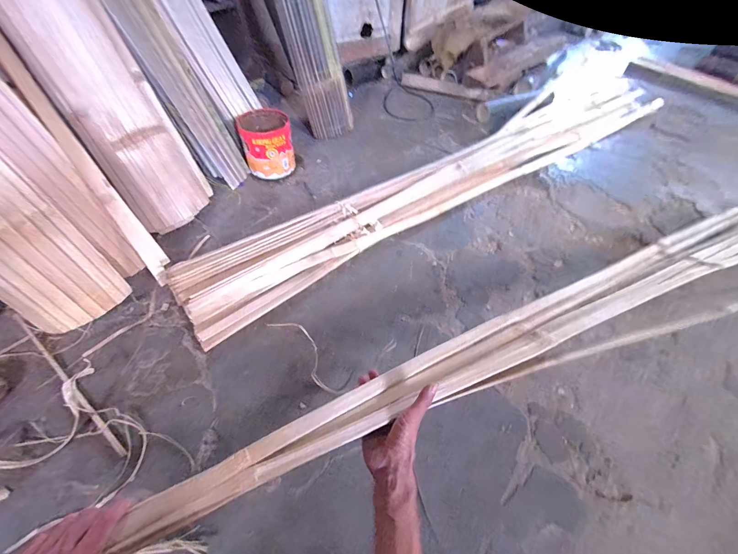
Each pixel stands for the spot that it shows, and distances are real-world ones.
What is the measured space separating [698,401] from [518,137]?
3.007 ft

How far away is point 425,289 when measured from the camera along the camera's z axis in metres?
0.799

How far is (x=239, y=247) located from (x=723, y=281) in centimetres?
126.4

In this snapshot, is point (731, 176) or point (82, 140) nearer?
point (82, 140)

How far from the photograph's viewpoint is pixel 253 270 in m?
0.738

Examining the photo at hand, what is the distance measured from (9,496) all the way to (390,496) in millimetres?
624

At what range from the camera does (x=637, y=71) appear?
164.2 cm

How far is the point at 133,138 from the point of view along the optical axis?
733 mm

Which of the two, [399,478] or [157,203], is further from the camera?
[157,203]

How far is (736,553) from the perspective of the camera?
0.508m

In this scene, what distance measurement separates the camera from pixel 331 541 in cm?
50.1

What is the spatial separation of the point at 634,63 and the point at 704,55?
0.591 meters

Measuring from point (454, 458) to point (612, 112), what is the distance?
1499mm

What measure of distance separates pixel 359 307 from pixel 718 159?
58.68 inches

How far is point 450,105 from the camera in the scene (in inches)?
54.22

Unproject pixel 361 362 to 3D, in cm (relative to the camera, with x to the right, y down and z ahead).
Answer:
(-1.7, 18.0, 68.2)

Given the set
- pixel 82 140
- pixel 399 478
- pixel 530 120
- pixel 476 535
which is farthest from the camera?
pixel 530 120

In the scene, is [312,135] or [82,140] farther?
[312,135]

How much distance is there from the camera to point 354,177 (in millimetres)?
1042

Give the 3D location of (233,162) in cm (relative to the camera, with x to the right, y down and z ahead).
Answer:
(-42.2, -35.5, 100.5)

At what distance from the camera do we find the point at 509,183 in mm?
1062

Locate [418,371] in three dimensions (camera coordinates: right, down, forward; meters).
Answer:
(0.079, 0.149, 0.510)

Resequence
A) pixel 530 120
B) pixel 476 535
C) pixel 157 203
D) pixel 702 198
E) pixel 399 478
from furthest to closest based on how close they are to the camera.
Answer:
pixel 530 120
pixel 702 198
pixel 157 203
pixel 476 535
pixel 399 478
